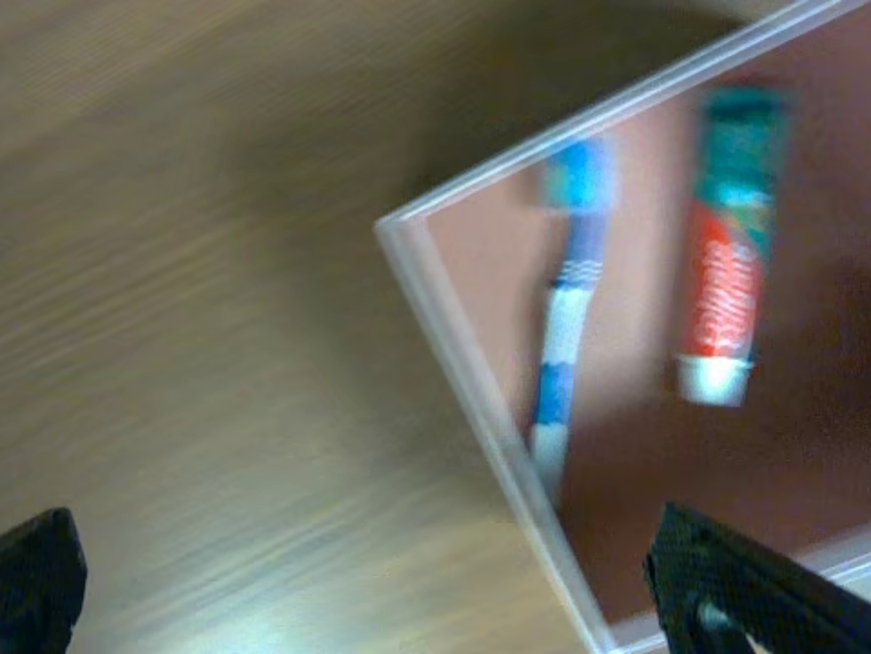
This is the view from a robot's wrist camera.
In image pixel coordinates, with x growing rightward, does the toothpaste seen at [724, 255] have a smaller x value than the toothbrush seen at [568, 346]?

no

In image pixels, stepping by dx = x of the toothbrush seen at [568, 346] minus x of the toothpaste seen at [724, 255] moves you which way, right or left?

left

